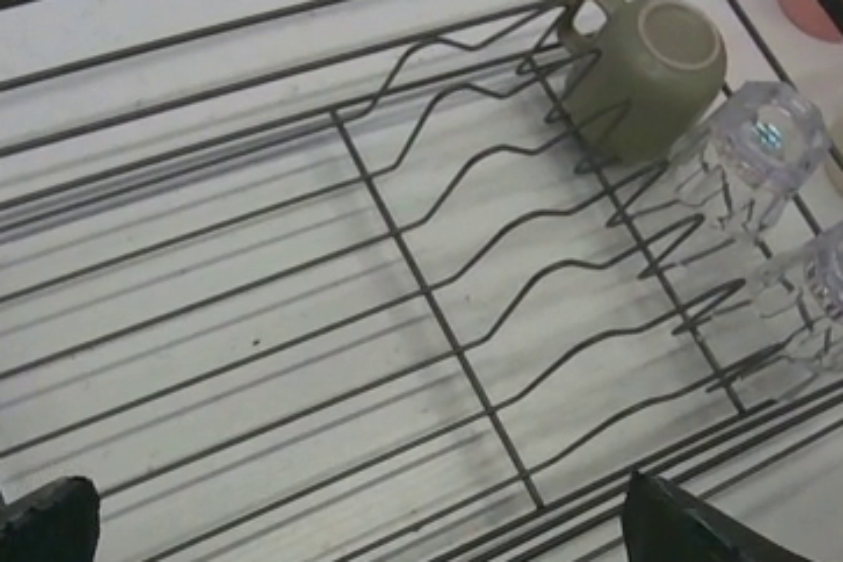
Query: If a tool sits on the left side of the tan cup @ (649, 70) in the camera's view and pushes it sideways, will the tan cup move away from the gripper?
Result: yes
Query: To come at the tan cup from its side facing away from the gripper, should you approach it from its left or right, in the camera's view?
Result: right
